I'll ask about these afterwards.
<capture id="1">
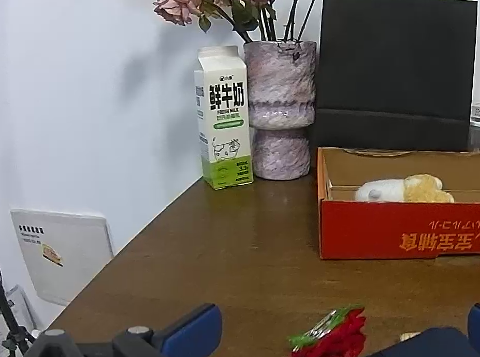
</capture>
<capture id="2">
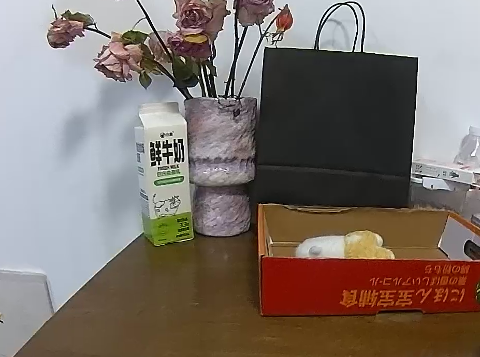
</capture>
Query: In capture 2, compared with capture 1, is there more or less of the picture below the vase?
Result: less
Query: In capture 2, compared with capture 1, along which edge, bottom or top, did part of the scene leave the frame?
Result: bottom
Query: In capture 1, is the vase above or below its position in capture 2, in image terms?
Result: above
